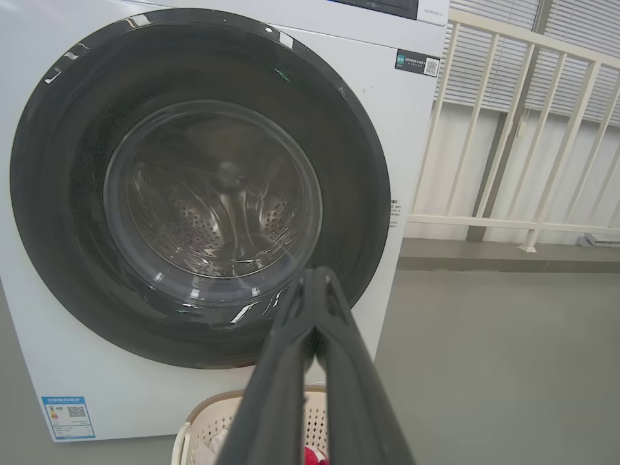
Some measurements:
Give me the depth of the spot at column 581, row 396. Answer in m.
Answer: about 0.806m
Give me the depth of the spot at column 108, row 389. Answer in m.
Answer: about 0.516m
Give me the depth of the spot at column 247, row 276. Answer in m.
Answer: about 0.532m
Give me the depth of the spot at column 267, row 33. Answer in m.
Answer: about 0.356m
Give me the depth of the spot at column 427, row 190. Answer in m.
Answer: about 1.707m
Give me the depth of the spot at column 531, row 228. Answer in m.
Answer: about 1.734m
